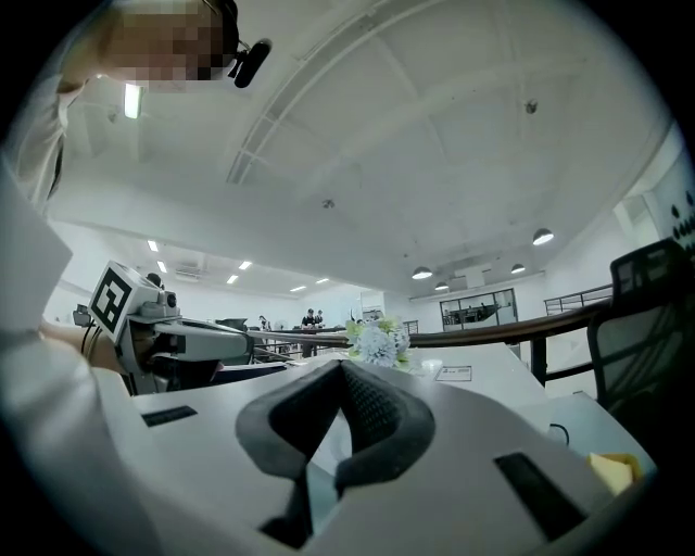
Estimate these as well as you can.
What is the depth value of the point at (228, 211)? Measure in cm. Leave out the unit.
219.8
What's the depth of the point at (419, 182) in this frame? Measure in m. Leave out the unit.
2.844
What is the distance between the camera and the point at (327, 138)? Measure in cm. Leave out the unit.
196.7
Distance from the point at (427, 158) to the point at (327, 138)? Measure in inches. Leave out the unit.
67.5
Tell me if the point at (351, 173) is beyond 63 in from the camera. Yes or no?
Yes.
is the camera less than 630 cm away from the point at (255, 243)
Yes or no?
Yes.
